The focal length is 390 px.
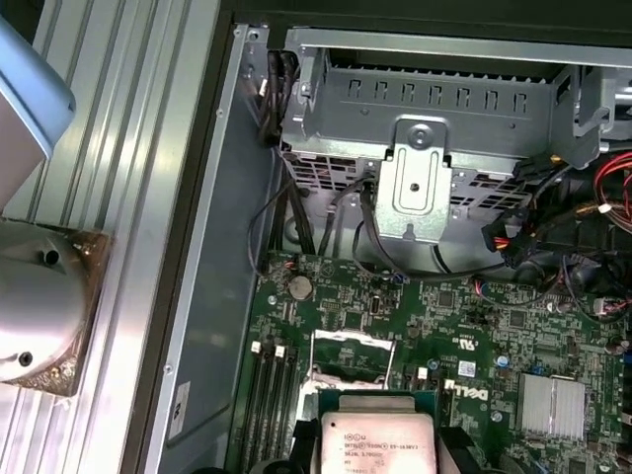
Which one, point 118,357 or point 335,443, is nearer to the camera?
point 335,443

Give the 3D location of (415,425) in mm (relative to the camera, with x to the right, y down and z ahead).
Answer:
(28, 52, 110)

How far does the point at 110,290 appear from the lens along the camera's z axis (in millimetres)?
187

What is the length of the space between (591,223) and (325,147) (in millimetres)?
113

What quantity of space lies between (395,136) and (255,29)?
0.07 m

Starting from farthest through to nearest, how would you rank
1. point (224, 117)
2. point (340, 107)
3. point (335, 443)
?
point (340, 107), point (224, 117), point (335, 443)

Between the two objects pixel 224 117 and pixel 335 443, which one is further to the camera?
pixel 224 117

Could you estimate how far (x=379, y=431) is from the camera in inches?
4.37

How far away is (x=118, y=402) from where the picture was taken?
0.18 meters

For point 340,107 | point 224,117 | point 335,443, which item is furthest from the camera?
point 340,107

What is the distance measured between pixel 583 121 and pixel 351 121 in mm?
89

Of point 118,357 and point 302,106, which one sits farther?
point 118,357

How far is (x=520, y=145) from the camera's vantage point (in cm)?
16.2

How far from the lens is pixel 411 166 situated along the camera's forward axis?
170 mm

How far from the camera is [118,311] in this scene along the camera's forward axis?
187 millimetres

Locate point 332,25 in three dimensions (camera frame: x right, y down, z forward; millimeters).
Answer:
(6, -84, 150)

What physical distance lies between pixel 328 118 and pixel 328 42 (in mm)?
33

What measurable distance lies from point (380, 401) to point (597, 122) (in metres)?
0.12

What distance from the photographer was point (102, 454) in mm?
179

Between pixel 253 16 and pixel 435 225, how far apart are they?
4.52 inches

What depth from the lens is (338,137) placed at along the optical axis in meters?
0.17

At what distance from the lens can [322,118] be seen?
0.18 metres

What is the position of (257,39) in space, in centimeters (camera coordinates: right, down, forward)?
(-2.4, -8.3, 15.8)
